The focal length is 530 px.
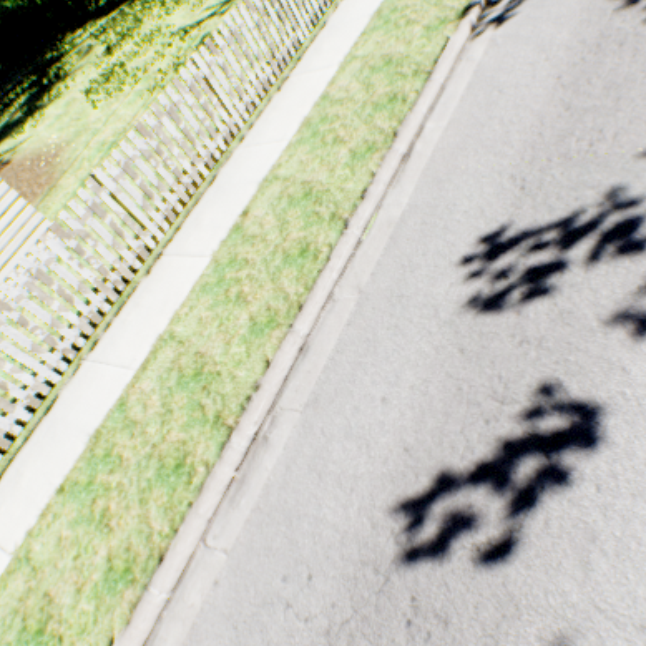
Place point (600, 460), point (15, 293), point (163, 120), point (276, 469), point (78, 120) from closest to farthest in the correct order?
point (600, 460)
point (276, 469)
point (15, 293)
point (163, 120)
point (78, 120)

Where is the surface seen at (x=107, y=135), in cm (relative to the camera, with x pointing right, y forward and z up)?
(-492, 1288, 423)

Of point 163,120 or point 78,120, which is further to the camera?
point 78,120

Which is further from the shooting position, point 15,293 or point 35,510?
point 15,293

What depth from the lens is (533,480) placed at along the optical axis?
11.2ft

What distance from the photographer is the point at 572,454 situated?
339cm

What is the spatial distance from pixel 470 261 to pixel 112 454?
13.5 ft

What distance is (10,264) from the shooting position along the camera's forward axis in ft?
30.7

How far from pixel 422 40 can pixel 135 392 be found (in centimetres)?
623

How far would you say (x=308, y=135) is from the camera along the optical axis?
7.80 metres

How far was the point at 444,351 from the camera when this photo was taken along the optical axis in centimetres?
444

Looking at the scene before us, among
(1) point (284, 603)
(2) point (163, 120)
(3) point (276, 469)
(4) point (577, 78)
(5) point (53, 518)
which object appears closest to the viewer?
(1) point (284, 603)

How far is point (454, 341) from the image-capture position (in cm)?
445

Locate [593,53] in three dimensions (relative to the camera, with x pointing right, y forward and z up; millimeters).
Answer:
(2977, 5950, 2915)

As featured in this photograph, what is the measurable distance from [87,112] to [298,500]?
560 inches

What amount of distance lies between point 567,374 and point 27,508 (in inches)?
218

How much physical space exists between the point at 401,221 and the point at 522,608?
397 cm

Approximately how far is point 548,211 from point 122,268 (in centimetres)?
563

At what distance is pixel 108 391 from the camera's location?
20.7ft

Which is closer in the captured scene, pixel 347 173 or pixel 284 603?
pixel 284 603

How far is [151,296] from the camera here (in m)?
7.17

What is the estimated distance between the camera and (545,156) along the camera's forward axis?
5.31m

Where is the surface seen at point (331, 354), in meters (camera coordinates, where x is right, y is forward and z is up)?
(0.09, 5.07, -0.32)
